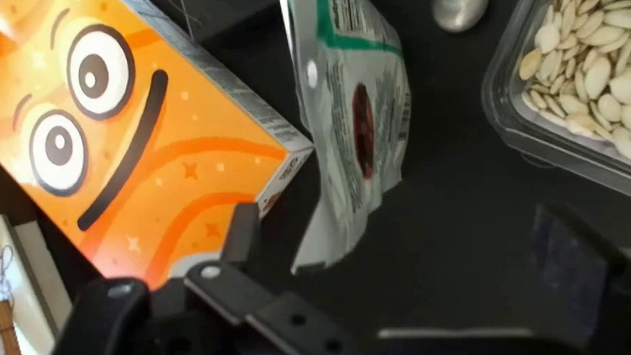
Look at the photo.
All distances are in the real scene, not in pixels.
1. distance the spot at column 42, row 31 and the spot at column 108, row 188
140 millimetres
2. distance the spot at column 169, row 123 and the spot at column 567, row 144
261 millimetres
3. distance the spot at column 70, row 12 and the spot at column 542, row 121
349 millimetres
4. Does the spot at column 160, row 27 or the spot at column 542, row 121 sit farther from the camera?
the spot at column 160, row 27
5. distance camera the spot at column 42, row 31
409 millimetres
6. Estimate the distance between the camera and the spot at column 108, row 188.
404 millimetres
7. What's the camera's distance to the spot at column 70, row 12?
393 millimetres
8. I'm trying to tell which is farther from the camera, the spot at column 567, row 144 or the spot at column 169, row 123.
the spot at column 169, row 123
